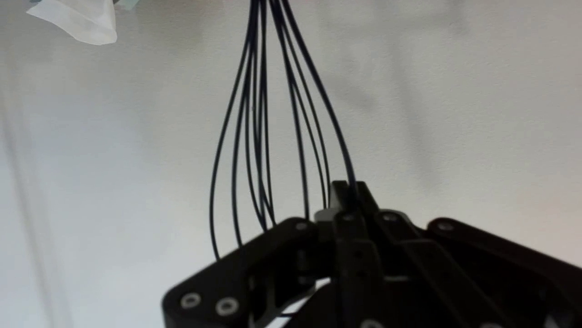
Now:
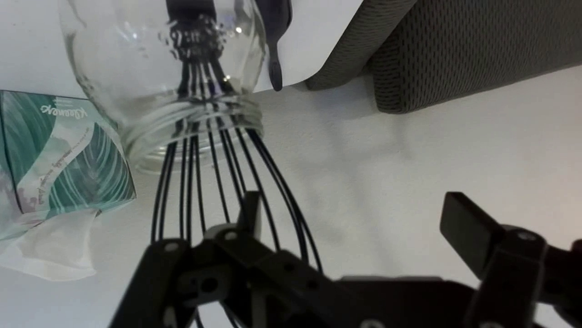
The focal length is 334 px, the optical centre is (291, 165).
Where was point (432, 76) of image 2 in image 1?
out of view
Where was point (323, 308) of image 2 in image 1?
on the gripper
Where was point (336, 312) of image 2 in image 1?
on the gripper
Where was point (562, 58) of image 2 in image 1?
out of view
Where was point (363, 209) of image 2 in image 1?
[399, 82]
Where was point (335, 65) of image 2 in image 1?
out of view
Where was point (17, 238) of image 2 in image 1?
out of view
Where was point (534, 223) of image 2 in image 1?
out of view
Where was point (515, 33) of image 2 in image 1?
out of view
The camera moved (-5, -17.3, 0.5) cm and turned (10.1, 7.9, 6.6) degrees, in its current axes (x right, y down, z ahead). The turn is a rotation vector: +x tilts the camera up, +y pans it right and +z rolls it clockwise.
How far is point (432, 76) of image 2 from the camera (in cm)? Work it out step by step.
In image 1: out of view, so can't triangulate
Depth: about 66.6 cm
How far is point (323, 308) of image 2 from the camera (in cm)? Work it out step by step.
In image 1: it moves with the camera, so can't triangulate
Depth: about 7.4 cm
